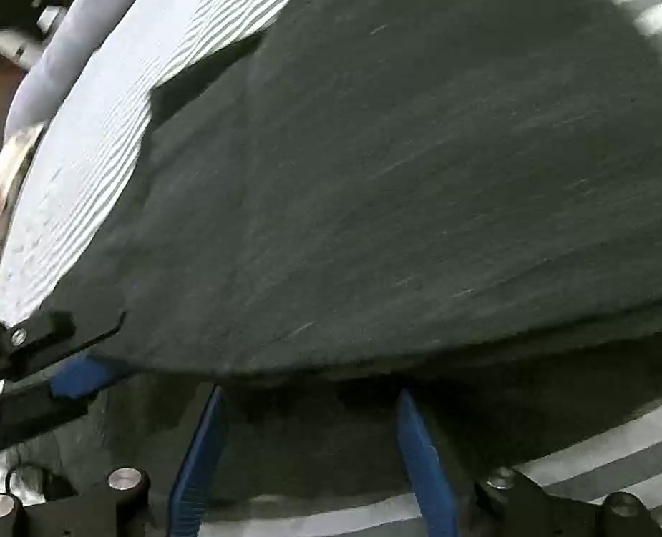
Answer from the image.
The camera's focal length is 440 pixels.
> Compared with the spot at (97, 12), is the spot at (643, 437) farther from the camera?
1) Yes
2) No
2)
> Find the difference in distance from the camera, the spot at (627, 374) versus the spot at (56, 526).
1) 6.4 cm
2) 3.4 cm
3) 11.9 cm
2)
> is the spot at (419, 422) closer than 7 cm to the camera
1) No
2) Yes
1)
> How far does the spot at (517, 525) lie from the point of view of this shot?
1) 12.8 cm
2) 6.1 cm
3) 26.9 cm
2)
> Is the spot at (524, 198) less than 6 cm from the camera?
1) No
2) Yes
1)
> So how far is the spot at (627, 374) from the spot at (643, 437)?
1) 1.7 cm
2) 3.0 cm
1)
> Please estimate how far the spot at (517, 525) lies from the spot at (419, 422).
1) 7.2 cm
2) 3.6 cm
2)
